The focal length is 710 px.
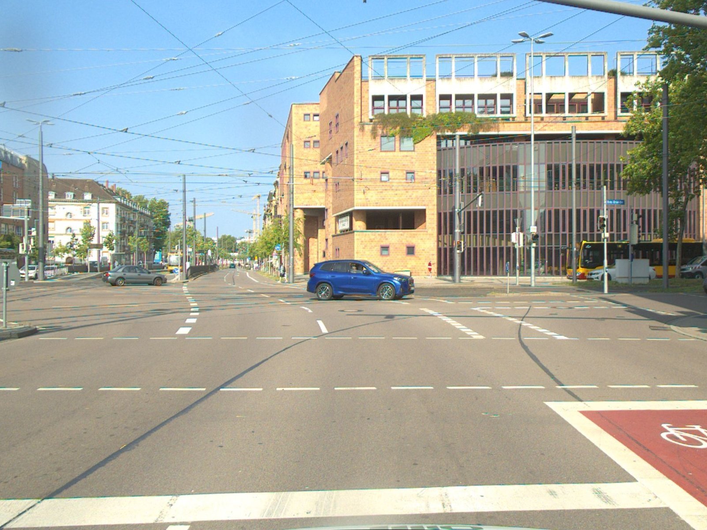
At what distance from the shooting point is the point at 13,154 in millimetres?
33202

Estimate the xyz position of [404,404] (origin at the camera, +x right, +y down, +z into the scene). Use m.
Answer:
(0.56, 1.43, 7.67)

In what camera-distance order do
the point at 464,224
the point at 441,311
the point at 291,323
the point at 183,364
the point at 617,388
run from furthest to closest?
the point at 464,224, the point at 441,311, the point at 291,323, the point at 183,364, the point at 617,388

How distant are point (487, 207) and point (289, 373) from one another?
56525mm

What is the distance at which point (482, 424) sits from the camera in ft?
22.4

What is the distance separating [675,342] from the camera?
47.6 ft

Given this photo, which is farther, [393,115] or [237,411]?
[393,115]

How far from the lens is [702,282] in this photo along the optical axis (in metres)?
29.2

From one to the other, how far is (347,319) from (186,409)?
39.1ft

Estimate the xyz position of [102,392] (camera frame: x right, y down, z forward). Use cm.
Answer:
(-288, 139, 833)

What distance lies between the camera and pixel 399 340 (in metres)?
14.2

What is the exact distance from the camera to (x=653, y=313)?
72.4 ft

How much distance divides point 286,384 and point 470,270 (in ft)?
188

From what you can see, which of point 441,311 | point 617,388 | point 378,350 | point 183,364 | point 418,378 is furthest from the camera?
point 441,311

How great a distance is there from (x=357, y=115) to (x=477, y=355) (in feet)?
188

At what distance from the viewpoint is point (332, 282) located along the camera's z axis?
2970cm

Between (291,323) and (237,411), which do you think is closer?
(237,411)

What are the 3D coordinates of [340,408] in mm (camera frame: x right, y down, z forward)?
(-134, 1437, 7541)

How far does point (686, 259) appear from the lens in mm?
51529

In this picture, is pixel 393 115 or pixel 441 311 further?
pixel 393 115

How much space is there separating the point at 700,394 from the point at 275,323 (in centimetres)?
1151

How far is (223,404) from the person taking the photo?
7776mm

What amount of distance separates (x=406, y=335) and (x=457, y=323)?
336 centimetres
